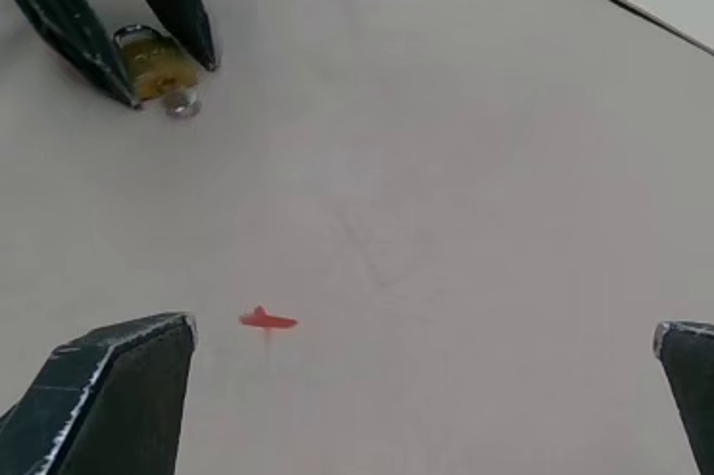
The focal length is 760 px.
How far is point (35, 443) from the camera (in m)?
0.064
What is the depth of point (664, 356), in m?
0.103
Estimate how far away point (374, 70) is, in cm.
28.7
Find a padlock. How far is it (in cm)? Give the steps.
Pixel: (153, 60)
Edges: (131, 81), (191, 59)
Size in pixels = sqrt((191 - 131)^2 + (81 - 59)^2) = 64 px
Real size ≈ 2.5 cm
Depth = focal length * real size / size in pixels = 760 * 2.5 / 64 = 29.7 cm
